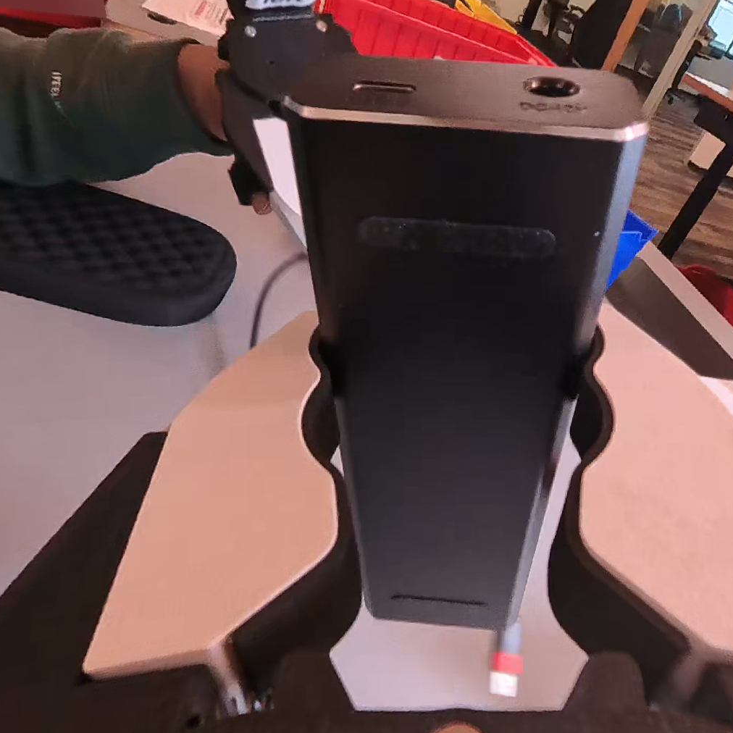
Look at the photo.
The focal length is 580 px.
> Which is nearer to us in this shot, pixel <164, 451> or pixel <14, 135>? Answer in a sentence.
The nearer one is pixel <164, 451>.
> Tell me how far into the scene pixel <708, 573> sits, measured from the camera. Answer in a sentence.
I'd say 6.4 cm.
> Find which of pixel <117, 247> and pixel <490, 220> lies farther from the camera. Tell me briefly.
Farther: pixel <117, 247>
